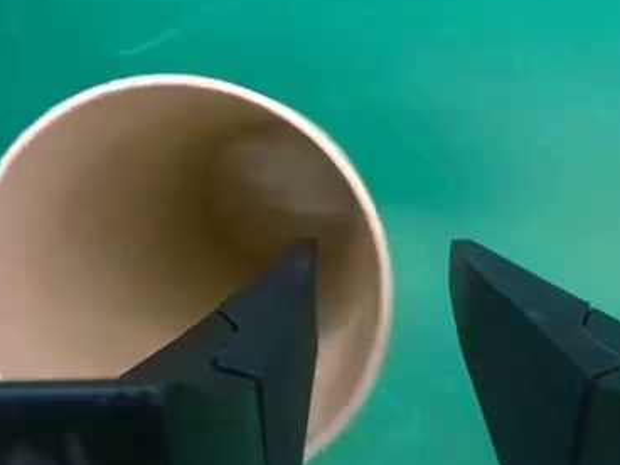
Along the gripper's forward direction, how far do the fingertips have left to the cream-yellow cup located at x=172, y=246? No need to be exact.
6 cm
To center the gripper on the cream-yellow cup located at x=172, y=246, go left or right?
left
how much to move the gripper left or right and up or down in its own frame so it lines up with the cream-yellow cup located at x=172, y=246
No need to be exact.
left: 7 cm; down: 3 cm
